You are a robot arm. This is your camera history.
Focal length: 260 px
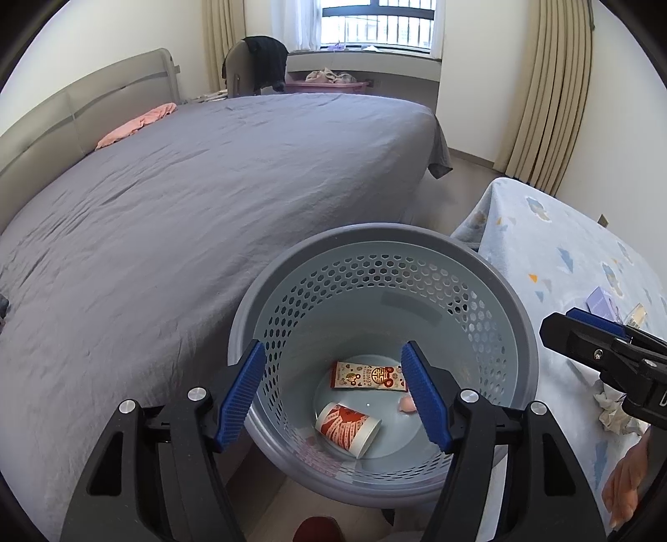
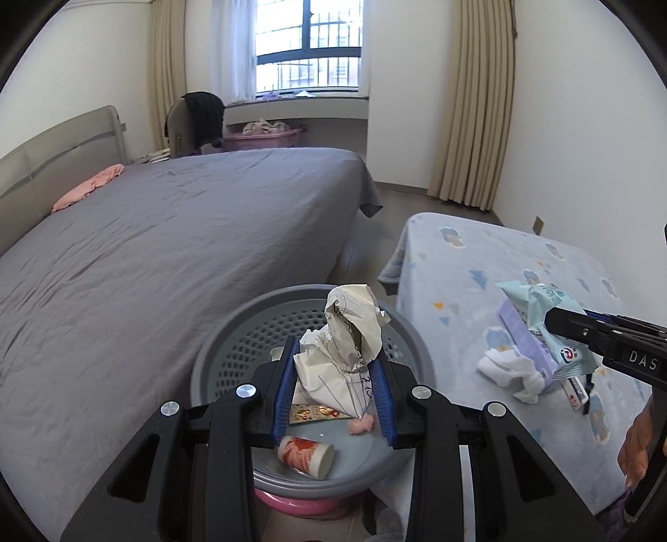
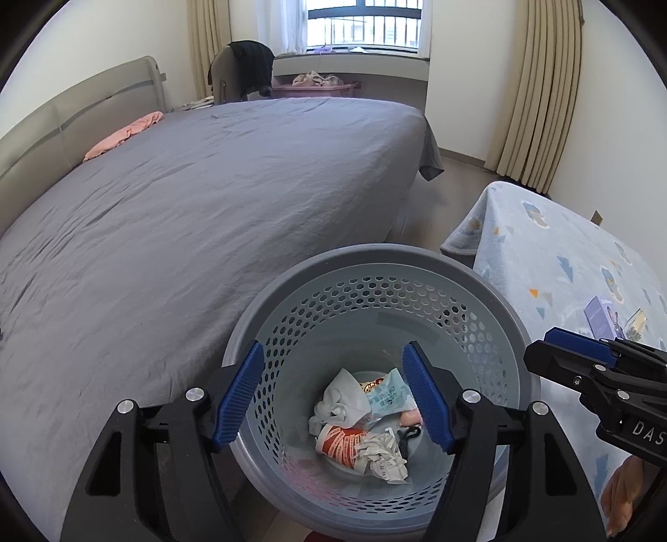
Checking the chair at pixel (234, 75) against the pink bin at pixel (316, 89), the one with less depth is the chair.
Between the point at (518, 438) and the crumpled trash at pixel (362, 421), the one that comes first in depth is the point at (518, 438).
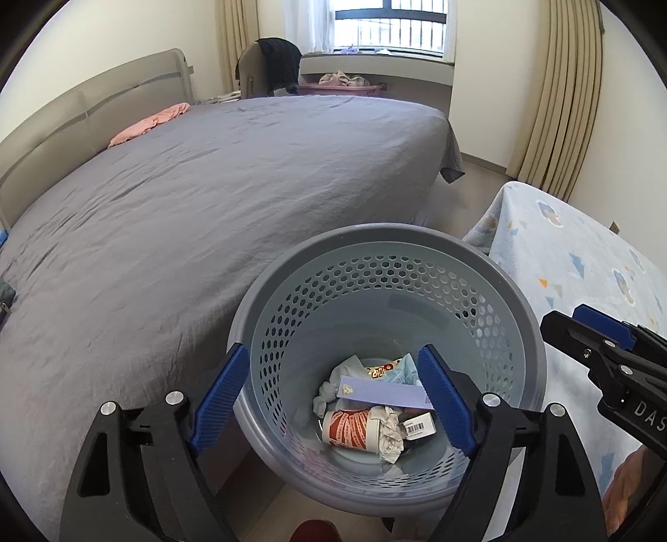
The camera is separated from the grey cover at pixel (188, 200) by 0.312 m.
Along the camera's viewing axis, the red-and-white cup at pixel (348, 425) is 0.309 m out.
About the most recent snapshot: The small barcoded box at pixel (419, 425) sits 0.282 m from the camera.
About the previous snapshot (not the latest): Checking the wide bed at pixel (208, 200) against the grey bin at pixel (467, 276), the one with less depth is the grey bin.
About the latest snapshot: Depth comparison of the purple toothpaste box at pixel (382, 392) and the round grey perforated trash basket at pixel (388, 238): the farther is the purple toothpaste box.
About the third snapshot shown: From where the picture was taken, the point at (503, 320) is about 0.202 m away.
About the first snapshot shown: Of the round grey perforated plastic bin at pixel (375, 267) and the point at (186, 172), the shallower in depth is the round grey perforated plastic bin at pixel (375, 267).
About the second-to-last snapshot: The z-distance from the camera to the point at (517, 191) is 0.427 m.
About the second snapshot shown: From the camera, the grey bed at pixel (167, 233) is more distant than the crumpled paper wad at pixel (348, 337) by 0.361 m.
